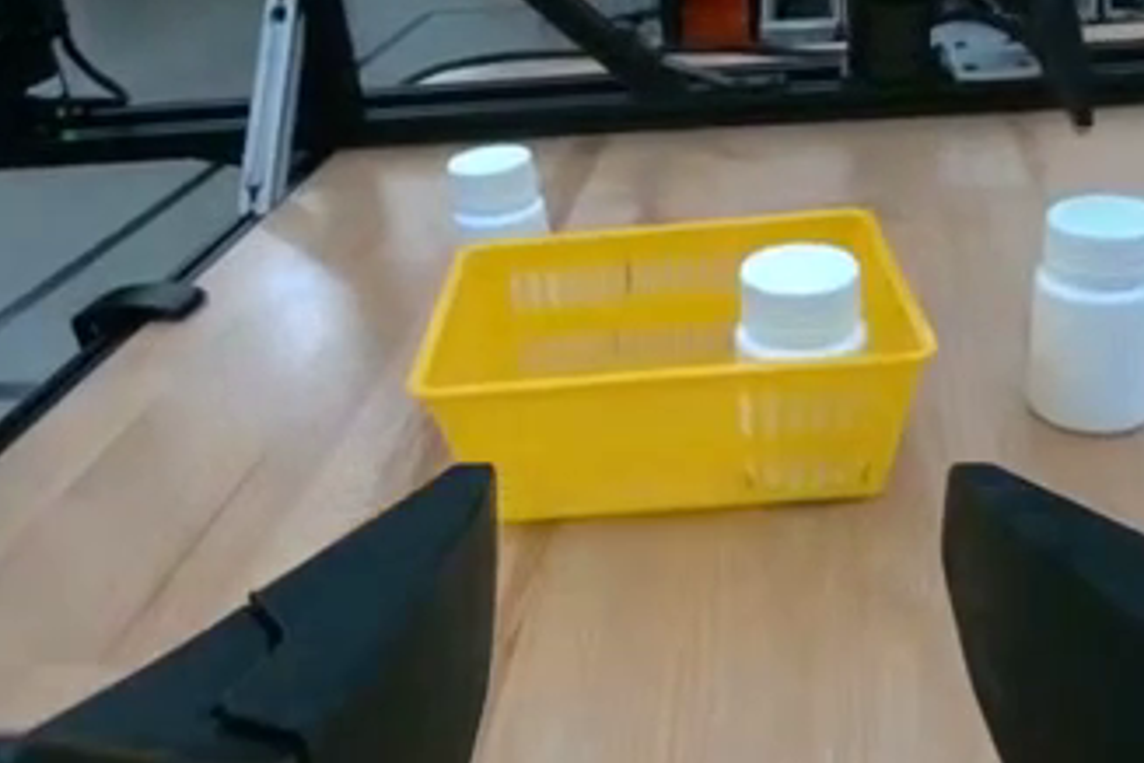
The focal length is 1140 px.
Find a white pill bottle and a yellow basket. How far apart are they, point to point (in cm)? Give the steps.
White pill bottle: pixel (1103, 271), depth ≈ 34.9 cm
Yellow basket: pixel (582, 383), depth ≈ 32.4 cm
Difference in the image plane ≈ 16.3 cm
Depth difference = 34.9 − 32.4 = 2.5 cm
Straight-line distance = √(difference in the image plane² + depth difference²) = √(16.3² + 2.5²) = 16.5 cm
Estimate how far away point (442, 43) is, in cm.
332.2
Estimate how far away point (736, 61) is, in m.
0.75
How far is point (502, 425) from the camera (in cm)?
33.5
